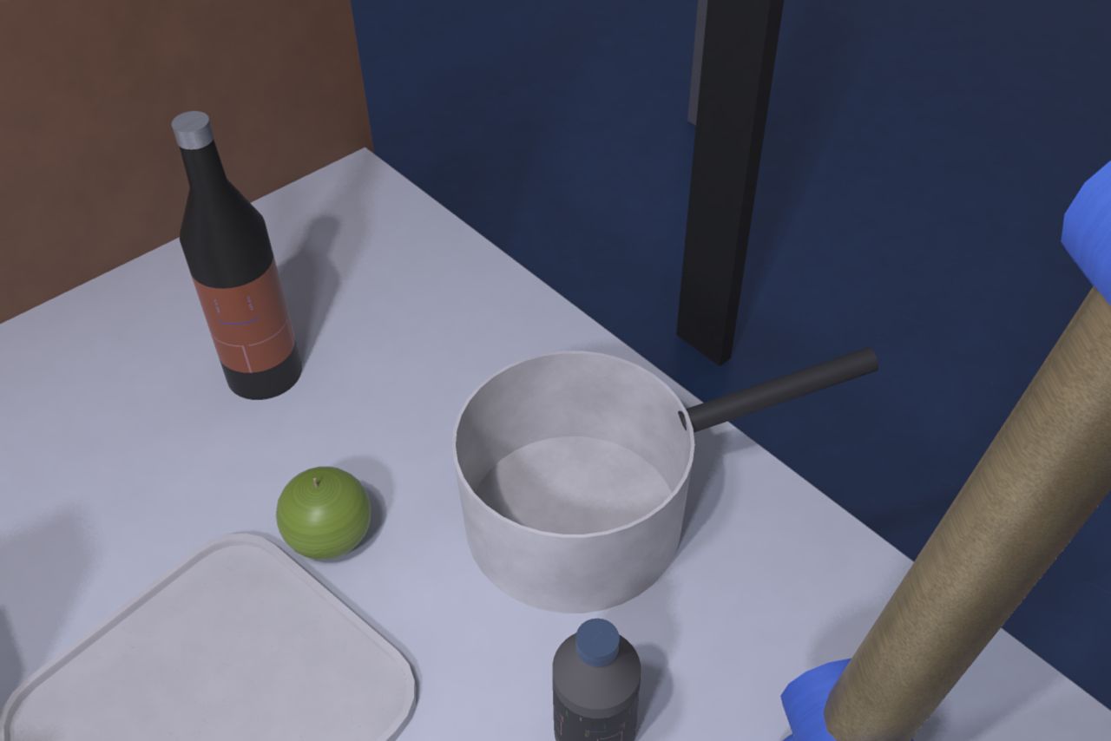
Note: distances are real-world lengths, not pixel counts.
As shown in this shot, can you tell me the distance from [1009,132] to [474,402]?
2.40m

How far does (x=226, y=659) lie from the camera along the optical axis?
90.7 cm

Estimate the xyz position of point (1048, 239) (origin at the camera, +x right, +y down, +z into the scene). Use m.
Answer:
(1.154, -0.306, 2.605)

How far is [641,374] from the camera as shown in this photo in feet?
3.19

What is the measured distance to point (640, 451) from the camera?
1.04m

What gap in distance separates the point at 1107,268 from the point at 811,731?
393 mm

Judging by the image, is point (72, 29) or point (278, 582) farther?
point (72, 29)

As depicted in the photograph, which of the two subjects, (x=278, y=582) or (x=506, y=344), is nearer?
(x=278, y=582)

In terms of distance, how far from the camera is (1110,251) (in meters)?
0.45

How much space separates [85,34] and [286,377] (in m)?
0.38

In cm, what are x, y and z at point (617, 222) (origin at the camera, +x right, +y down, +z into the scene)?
(14.9, -35.5, 266.8)

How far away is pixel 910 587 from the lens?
61.6 centimetres

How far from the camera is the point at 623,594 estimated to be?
93.1cm

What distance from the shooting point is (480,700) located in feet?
2.90

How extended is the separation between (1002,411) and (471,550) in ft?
5.27

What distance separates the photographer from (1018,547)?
21.43 inches
